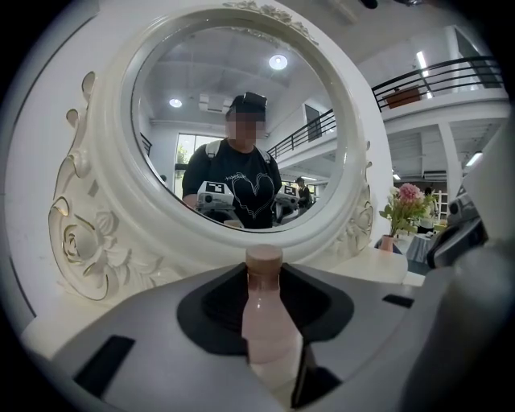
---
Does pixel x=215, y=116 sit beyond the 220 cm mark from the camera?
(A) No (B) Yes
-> B
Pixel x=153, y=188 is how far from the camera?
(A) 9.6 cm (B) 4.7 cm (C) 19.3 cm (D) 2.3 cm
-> A
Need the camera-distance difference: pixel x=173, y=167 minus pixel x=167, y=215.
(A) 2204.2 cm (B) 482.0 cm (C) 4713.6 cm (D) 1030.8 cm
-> B
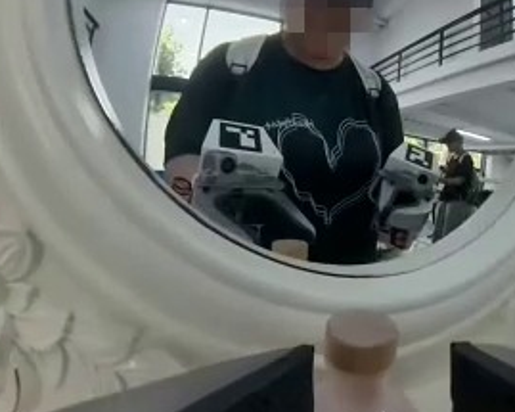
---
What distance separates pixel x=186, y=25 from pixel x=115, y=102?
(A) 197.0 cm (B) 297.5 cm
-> A
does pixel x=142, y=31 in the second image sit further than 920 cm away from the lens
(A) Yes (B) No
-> B
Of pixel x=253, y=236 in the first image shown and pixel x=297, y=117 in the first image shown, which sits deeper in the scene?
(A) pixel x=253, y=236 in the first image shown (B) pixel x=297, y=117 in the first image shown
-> B
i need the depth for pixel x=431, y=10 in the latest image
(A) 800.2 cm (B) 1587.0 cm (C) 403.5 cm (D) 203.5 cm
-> C
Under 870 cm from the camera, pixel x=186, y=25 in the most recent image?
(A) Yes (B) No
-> A
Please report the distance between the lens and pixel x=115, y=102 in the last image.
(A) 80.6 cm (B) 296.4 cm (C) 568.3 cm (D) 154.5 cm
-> C
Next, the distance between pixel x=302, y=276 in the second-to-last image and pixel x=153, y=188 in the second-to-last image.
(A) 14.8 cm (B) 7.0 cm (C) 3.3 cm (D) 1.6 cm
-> A
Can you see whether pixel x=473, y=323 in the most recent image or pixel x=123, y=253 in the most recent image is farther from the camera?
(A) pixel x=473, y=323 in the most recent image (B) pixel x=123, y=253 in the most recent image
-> A
